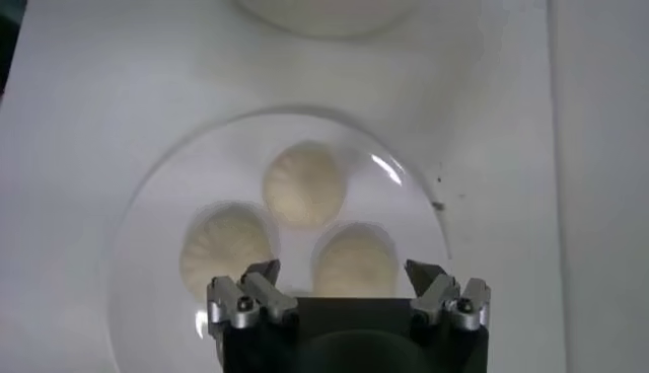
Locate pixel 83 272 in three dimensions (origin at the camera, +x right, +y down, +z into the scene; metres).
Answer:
(-0.226, 0.078, 0.304)

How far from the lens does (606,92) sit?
35.8cm

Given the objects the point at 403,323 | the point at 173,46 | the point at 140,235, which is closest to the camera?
the point at 403,323

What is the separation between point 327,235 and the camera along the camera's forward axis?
32.5 centimetres

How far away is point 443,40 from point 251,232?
0.967ft

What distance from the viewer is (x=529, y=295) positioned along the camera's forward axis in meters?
0.344

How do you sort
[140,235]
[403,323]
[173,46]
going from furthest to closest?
[173,46], [140,235], [403,323]

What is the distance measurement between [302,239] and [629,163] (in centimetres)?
33.1

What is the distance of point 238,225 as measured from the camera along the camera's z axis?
0.317m

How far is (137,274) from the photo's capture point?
0.985ft

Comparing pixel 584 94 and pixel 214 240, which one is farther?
pixel 584 94

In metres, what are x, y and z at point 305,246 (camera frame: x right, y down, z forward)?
(-0.022, 0.057, 0.323)

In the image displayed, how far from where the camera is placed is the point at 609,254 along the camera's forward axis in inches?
12.29

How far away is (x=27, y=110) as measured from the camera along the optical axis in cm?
31.7

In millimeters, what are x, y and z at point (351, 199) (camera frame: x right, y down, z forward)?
(23, 11, 329)

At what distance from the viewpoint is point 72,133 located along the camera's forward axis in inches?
12.52

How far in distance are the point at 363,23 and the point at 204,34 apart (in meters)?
0.169

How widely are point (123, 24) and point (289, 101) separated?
187 millimetres

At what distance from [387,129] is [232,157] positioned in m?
0.161

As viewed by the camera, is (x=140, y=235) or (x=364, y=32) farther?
(x=364, y=32)

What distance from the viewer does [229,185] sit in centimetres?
31.9

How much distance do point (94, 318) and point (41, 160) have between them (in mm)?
157
